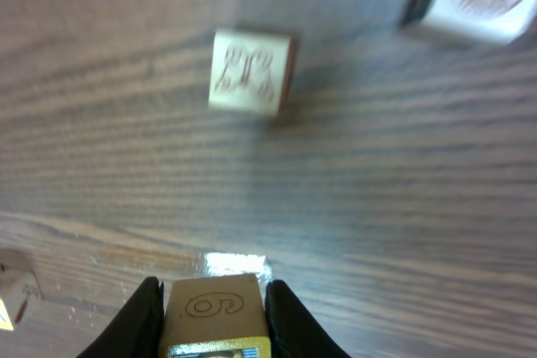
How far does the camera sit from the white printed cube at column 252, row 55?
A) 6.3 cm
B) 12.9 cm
B) 12.9 cm

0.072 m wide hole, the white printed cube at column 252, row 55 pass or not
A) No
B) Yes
B) Yes

